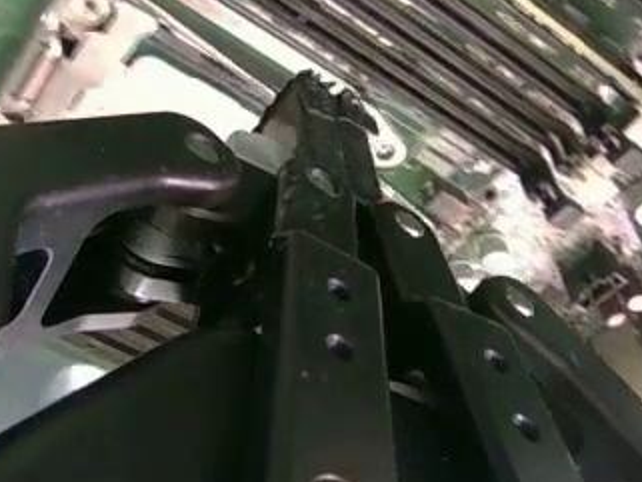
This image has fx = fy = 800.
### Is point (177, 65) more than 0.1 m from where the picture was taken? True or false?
True.

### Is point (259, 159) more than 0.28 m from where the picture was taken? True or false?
False.

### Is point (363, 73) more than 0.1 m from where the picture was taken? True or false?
True.

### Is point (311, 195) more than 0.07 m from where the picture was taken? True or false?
True.

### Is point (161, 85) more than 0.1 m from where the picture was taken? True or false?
True.

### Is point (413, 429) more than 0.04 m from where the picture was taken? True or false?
True.

